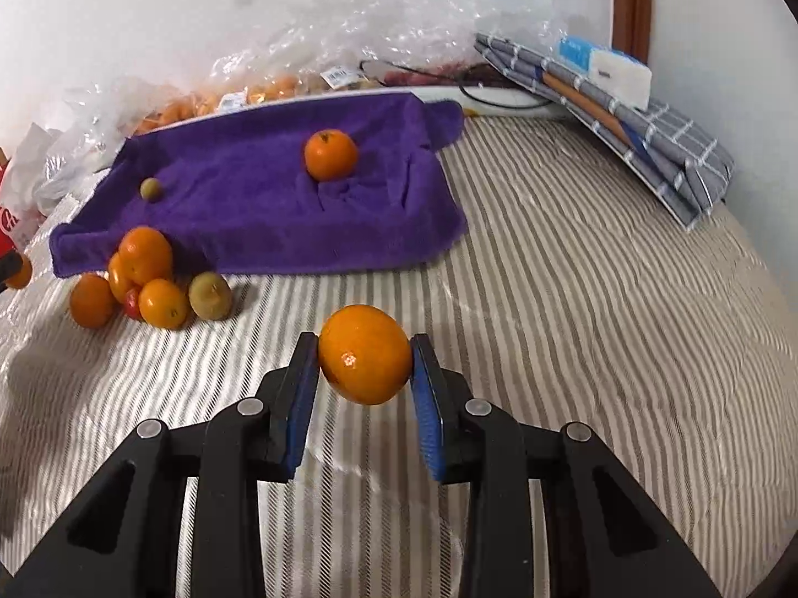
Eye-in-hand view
Q1. On the horizontal interval spanning the centers of the small green fruit at pixel x=150, y=189 and the tangerine at pixel x=331, y=155, which end, left or right, is the small green fruit at pixel x=150, y=189 at?
A1. Left.

Q2. If only the right half of the picture were blacked out, would the small green fruit at pixel x=150, y=189 be mostly blacked out too?
A2. No.

